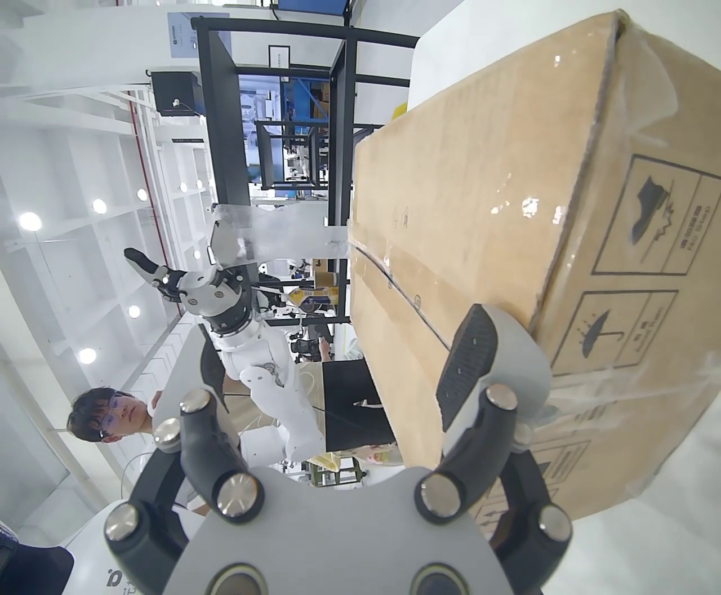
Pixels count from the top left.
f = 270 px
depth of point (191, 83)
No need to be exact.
around 2615mm

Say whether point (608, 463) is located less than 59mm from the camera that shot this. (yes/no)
no

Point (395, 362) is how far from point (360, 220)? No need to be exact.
around 166mm

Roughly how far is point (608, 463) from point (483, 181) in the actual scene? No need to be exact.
around 169mm

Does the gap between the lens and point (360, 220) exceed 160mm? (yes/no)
yes

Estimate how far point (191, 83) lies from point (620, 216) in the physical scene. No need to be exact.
around 3791mm

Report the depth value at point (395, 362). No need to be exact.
around 225mm

